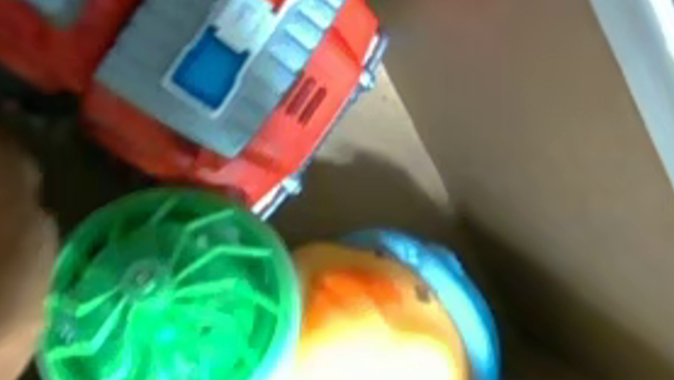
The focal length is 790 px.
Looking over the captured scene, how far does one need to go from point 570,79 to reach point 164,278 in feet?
0.242

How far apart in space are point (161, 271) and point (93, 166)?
0.191 feet

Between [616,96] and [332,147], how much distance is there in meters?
0.090

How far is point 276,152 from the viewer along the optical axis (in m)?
0.150

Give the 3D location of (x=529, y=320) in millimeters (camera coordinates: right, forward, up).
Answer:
(47, 207, -33)

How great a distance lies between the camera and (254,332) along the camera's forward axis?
0.140 metres

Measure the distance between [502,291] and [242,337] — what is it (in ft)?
0.317

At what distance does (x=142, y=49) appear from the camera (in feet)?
0.402

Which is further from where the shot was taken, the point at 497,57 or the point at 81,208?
the point at 81,208

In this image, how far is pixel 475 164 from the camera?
18.7 cm

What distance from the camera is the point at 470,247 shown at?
217 mm

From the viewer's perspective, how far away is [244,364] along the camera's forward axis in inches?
5.47

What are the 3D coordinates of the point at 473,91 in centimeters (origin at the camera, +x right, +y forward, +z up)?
(2.6, 16.6, 1.9)

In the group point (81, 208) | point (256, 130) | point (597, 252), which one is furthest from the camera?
point (81, 208)

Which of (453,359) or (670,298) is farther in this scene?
(453,359)

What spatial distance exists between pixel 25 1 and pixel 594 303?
0.401 feet

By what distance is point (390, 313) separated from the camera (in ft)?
0.525

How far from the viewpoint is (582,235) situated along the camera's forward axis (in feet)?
0.516

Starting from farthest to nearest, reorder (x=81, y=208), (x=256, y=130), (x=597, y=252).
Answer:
(x=81, y=208) > (x=597, y=252) > (x=256, y=130)

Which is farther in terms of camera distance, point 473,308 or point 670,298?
point 473,308

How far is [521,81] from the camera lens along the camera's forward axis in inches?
5.78

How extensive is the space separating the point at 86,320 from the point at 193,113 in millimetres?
44

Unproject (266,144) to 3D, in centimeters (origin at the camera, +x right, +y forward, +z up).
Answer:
(-1.3, 14.7, 0.8)
